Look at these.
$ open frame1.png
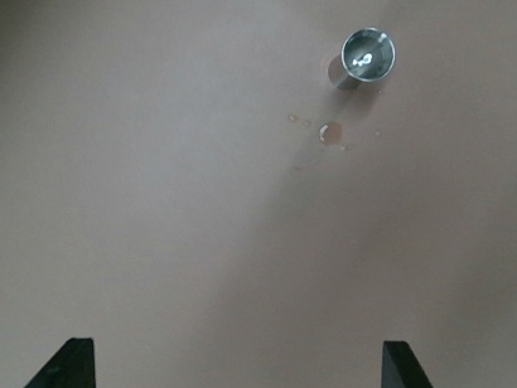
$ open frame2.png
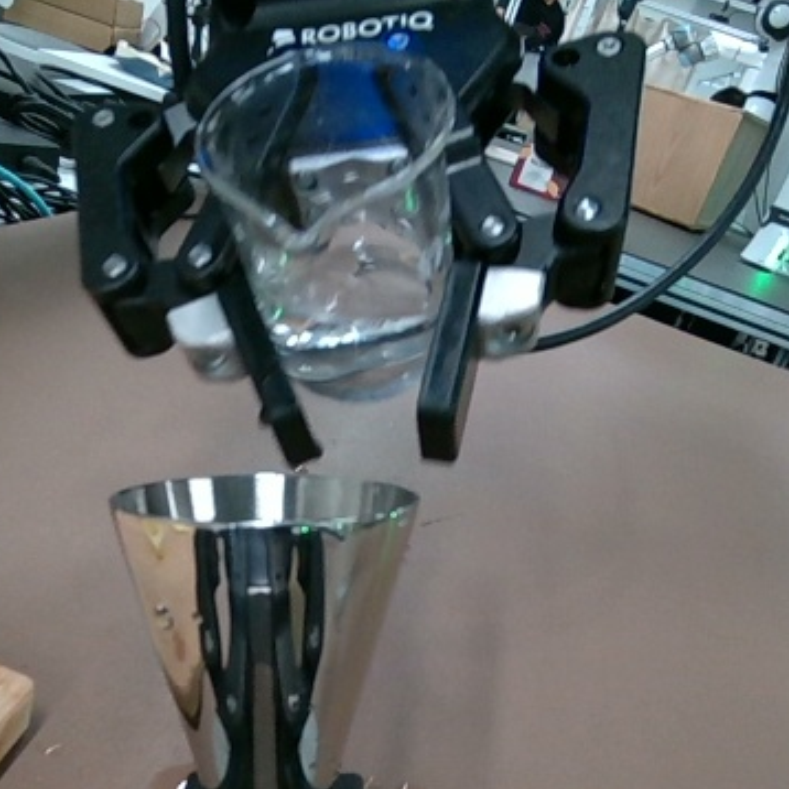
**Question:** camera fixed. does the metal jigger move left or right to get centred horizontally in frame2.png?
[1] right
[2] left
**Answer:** [1]

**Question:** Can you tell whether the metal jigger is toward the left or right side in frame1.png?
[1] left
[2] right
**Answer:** [2]

